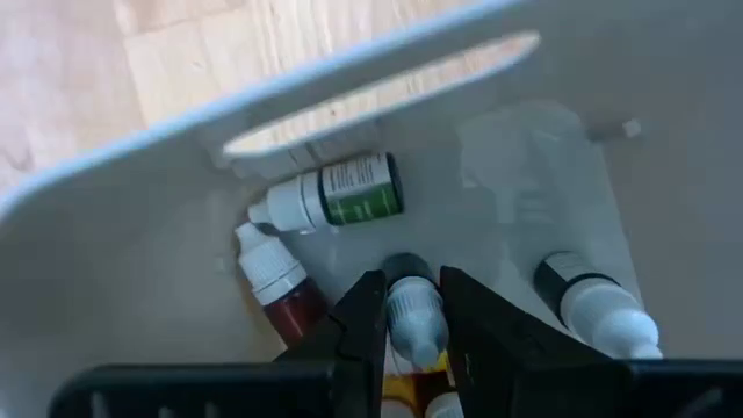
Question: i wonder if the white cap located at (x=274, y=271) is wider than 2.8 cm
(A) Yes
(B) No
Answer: B

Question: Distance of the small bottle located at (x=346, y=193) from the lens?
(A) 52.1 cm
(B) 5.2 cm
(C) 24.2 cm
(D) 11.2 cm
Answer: D

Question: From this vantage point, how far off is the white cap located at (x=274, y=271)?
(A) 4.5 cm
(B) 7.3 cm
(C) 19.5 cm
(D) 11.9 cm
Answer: D

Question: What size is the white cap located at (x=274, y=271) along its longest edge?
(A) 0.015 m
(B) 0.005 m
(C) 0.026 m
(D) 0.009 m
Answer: C

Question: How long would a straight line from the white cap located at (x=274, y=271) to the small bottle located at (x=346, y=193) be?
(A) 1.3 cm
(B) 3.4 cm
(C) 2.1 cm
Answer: B

